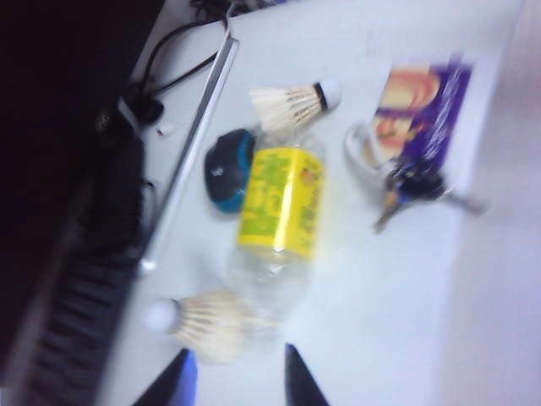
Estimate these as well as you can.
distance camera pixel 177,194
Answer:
approx. 45.0 centimeters
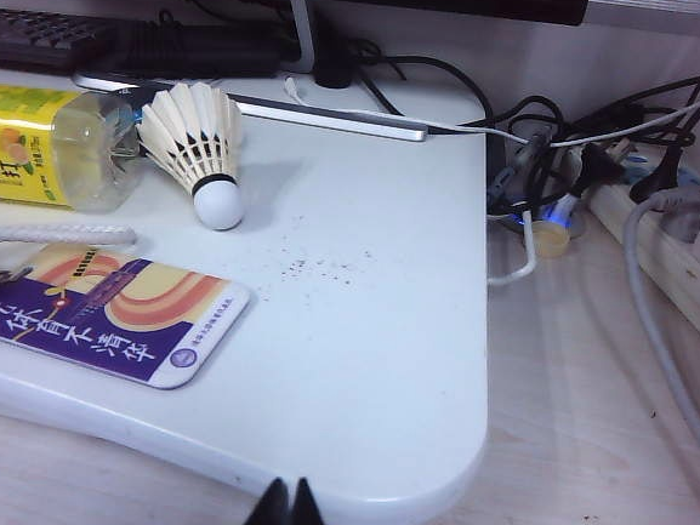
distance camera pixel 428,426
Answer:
approx. 20.9 centimeters
